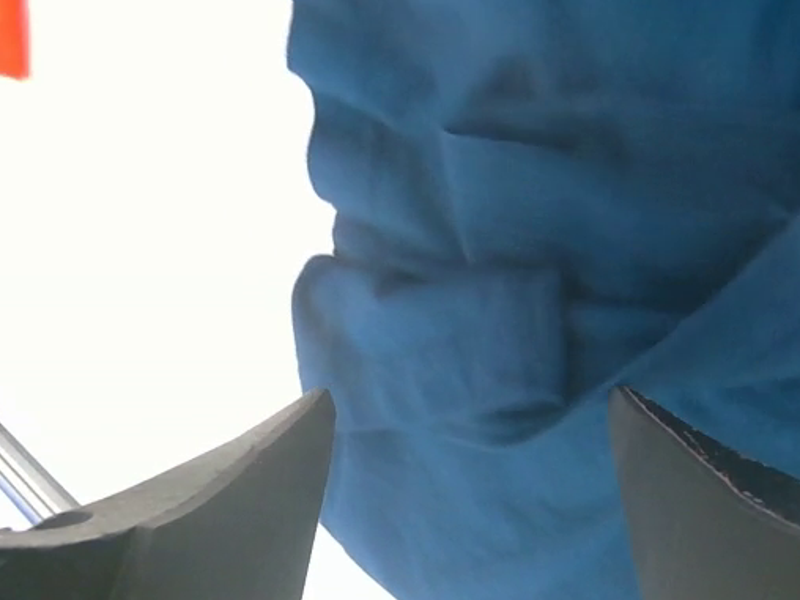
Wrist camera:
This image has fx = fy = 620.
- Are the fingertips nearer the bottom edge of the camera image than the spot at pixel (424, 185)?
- yes
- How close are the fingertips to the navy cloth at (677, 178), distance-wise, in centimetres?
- about 8.1 centimetres
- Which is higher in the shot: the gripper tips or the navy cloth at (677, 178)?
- the navy cloth at (677, 178)
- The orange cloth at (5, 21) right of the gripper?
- no
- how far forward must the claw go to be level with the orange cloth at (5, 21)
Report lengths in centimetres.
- about 29.5 centimetres
